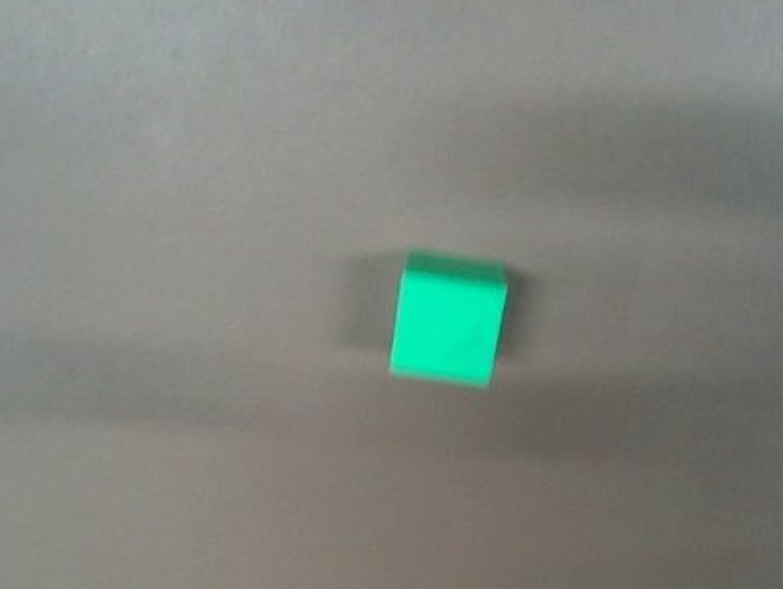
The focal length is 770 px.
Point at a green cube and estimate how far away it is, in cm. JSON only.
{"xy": [447, 320], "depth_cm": 25.3}
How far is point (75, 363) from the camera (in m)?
0.304
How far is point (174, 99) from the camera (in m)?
0.262
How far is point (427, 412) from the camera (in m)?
0.305
